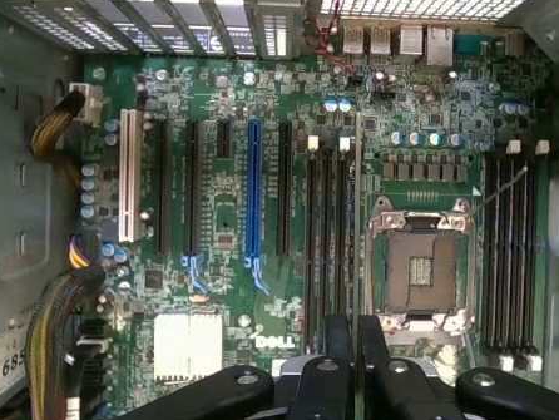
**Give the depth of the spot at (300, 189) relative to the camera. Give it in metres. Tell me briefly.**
The camera is separated from the spot at (300, 189) by 0.338m.

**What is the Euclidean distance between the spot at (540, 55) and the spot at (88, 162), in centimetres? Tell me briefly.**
Between the spot at (540, 55) and the spot at (88, 162), the distance is 32.1cm.

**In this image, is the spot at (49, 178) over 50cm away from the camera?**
No

